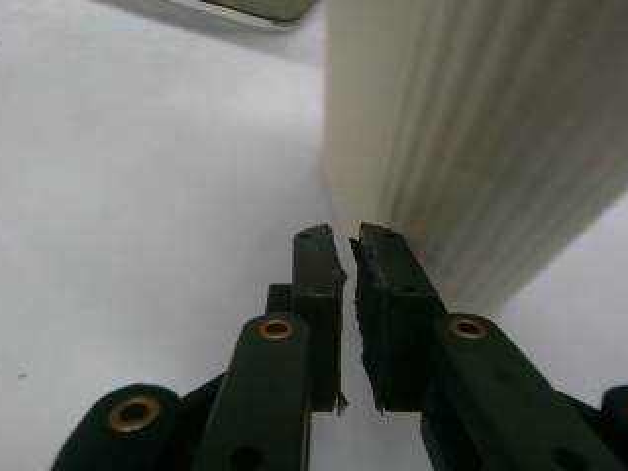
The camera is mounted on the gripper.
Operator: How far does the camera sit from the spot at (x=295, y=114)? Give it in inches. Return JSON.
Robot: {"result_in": 7.3}
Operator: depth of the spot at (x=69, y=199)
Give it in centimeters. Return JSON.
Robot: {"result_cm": 16.4}
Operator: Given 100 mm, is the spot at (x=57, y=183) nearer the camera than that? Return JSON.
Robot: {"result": false}
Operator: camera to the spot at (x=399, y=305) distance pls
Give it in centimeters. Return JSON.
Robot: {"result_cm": 7.3}
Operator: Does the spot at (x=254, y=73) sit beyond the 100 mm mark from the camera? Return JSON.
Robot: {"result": true}
